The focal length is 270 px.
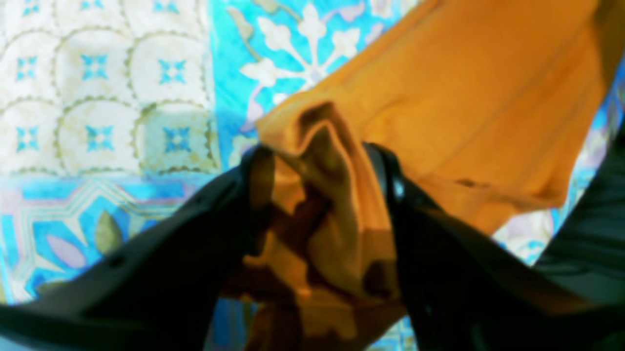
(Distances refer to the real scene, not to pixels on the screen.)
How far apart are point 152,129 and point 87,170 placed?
2.6cm

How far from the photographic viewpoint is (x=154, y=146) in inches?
3.72

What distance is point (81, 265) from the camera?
0.308 feet

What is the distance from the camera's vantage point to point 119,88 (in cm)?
9.0

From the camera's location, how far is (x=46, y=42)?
0.084 metres

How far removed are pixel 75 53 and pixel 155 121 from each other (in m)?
0.032

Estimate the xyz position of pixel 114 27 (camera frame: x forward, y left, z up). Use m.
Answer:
(0.087, 0.068, 0.050)

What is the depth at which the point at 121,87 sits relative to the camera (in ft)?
0.295

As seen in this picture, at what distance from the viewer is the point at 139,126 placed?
0.092 meters

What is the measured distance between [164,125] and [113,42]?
31mm

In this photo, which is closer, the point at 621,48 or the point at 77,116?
the point at 77,116

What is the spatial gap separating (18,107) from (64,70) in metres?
0.019

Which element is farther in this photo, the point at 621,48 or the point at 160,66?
the point at 621,48

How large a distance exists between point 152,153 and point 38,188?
3.8 cm

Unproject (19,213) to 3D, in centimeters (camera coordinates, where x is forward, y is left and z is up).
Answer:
(8.8, 10.2, -1.2)

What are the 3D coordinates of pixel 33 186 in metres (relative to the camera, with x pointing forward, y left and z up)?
(0.088, 0.096, -0.003)

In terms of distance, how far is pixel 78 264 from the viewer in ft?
0.308

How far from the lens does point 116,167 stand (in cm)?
9.2

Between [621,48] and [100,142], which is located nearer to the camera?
[100,142]

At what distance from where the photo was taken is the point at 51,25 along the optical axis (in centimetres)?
8.4

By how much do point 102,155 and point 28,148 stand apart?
22 millimetres
